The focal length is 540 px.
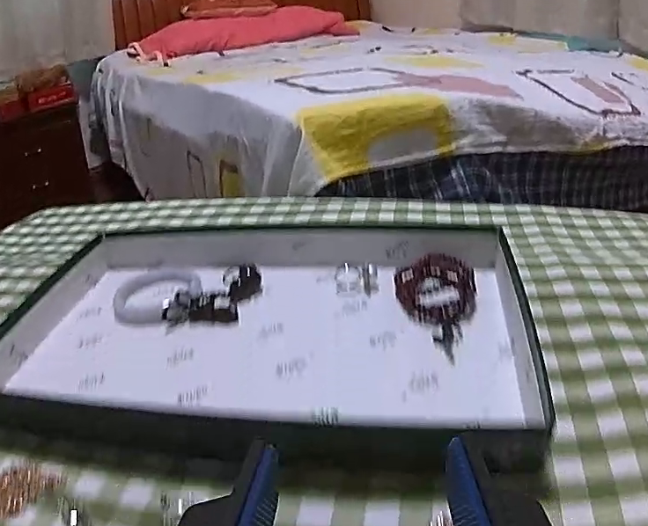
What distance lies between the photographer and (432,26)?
244.7 cm

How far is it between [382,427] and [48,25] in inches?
99.86

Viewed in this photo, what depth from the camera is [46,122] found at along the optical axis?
6.481ft

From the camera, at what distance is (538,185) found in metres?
0.822

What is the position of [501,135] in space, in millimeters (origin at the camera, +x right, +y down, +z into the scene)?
(257, -192, 753)

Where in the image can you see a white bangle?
(144, 296)

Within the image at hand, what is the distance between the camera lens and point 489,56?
1268 millimetres

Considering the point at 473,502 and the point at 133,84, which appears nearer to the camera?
the point at 473,502

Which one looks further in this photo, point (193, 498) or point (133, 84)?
point (133, 84)

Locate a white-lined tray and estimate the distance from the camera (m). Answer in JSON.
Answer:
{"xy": [532, 347], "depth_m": 0.258}

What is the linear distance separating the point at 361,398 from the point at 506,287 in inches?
5.29

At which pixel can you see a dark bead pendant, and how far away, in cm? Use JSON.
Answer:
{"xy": [215, 299], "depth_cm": 37.4}

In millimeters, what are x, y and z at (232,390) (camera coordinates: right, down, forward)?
(-52, 71, 294)

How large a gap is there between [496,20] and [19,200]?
2106 millimetres

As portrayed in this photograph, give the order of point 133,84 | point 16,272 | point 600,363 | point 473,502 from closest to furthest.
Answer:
point 473,502 → point 600,363 → point 16,272 → point 133,84

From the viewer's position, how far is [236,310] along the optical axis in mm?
360

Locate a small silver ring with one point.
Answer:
(353,279)

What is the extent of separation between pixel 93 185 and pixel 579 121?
214.3 centimetres

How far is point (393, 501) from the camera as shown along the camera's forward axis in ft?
0.715

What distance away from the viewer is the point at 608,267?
15.68 inches

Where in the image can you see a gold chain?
(3, 490)

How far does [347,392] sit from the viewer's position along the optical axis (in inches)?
11.24

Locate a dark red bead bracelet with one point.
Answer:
[435,286]
